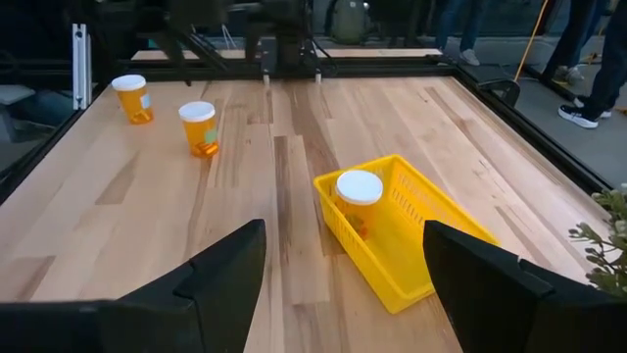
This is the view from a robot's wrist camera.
(1) Is the target, the white cap at x=360, y=184, left or right of where the fingers are?
Solution: right
(2) Is the target, the yellow basket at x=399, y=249, left or right of where the fingers are?
Solution: right
(3) What's the along-axis gap between the gripper tips and the white cap at x=360, y=184?
Solution: 7.5 inches
(4) what is distance of the yellow basket to the camera
Solution: 13.2 inches
